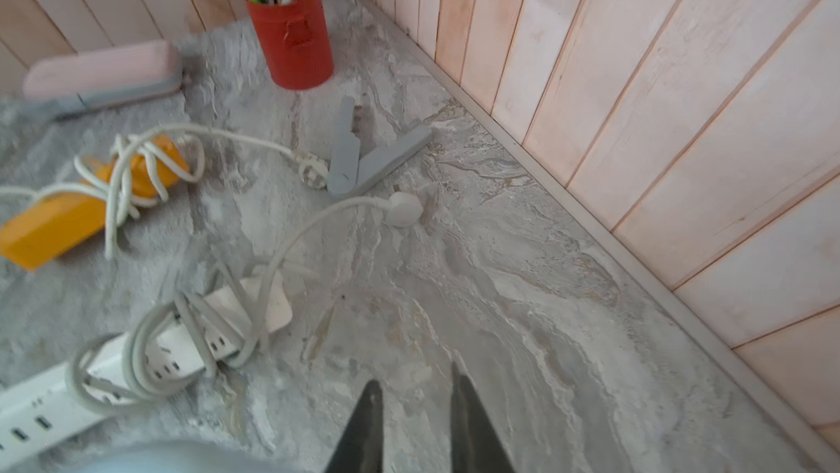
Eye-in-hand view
Horizontal alignment with the white plug near x=404, y=213 requires moving which way, left or right? Tell me briefly.
left
Still short of the white plug near x=404, y=213 after the jaws advance 40cm straight ahead? Reply YES or NO.
NO.
